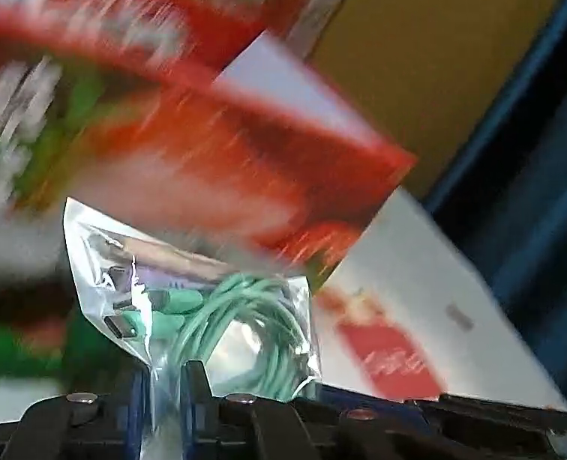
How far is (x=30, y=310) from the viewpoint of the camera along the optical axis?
0.23 metres

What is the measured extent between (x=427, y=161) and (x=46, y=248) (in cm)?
76.3

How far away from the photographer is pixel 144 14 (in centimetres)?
43.1

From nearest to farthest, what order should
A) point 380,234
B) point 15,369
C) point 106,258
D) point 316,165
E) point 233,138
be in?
point 106,258
point 15,369
point 233,138
point 316,165
point 380,234

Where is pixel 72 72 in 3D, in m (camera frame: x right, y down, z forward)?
(-0.086, -0.067, 0.211)

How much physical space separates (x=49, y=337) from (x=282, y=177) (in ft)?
0.50

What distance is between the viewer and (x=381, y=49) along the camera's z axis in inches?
32.98

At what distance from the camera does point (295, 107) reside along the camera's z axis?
434 mm

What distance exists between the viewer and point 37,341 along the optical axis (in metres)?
0.22

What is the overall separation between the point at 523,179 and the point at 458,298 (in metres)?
0.24

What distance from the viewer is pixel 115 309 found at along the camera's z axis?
0.558 ft

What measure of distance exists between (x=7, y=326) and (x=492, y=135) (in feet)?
2.54

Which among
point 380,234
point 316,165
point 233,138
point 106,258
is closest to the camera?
point 106,258

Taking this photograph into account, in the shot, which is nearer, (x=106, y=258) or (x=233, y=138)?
(x=106, y=258)

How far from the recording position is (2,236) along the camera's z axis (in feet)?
0.70

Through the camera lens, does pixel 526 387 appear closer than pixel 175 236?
No

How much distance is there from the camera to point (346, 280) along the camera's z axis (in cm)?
47.4

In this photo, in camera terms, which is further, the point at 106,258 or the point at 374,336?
the point at 374,336

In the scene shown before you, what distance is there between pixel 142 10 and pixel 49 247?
0.28 meters

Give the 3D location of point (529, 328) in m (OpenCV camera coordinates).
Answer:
(0.317, 0.120, 0.644)

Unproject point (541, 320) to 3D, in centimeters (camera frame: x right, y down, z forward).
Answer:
(32.9, 10.8, 63.3)

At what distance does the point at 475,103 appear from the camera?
2.772ft

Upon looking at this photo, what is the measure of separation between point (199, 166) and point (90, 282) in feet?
0.38
